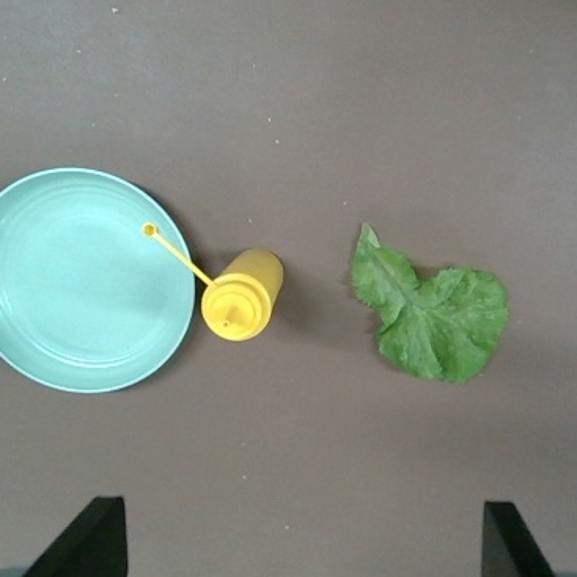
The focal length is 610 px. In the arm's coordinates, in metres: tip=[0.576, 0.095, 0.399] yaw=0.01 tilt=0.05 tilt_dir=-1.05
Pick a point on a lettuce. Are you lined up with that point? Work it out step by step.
Lettuce: at (433, 315)
Where the gripper would land: (323, 290)
Error right in the image ≈ 0.099 m
Error up in the image ≈ -0.024 m
Image right, in the arm's axes = (cos(yaw), sin(yaw)) = (cos(0.01), sin(0.01)) = (1.000, 0.010)
Image up, in the arm's axes = (-sin(yaw), cos(yaw)) = (-0.010, 1.000)
Move = error right × image right + error up × image up = 0.099 × (1.000, 0.010) + (-0.024) × (-0.010, 1.000) = (0.099, -0.023) m
New position = tip + move = (0.576, 0.095) + (0.099, -0.023) = (0.675, 0.072) m
Distance to move = √(0.099² + (-0.023)²) = 0.102 m
Lined up (within 0.02 m)? 0.102 ≥ 0.02, so no
